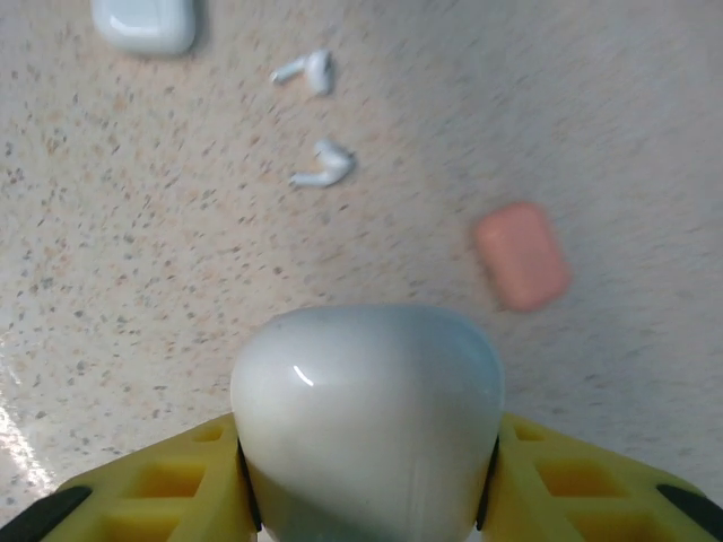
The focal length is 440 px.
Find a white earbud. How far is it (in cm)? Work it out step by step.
Pixel: (318, 68)
Edges: (272, 72), (332, 72)
Size in the image = 332 - 272 = 60 px
Physical size ≈ 3.2 cm
Distance from the camera = focal length × physical size / size in the image = 440 × 3.2 / 60 = 23.5 cm
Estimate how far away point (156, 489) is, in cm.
6.8
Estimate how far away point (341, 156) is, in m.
0.23
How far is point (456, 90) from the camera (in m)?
0.26
